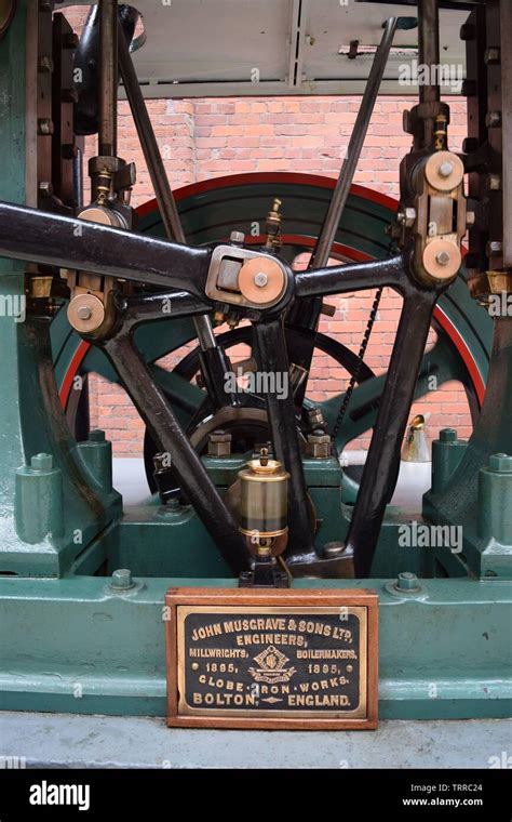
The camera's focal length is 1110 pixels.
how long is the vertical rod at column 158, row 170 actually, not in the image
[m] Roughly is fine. Around 0.92 metres long.
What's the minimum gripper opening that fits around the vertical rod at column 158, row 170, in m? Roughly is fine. Maybe 0.05 metres.
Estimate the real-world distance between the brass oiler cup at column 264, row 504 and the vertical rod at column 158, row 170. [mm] Best guess: 1177 millimetres.
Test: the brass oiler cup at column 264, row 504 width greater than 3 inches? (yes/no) Yes.
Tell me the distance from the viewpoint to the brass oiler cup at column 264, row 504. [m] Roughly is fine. Approximately 2.30 metres.
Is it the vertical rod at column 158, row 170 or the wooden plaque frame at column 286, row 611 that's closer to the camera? The wooden plaque frame is in front.
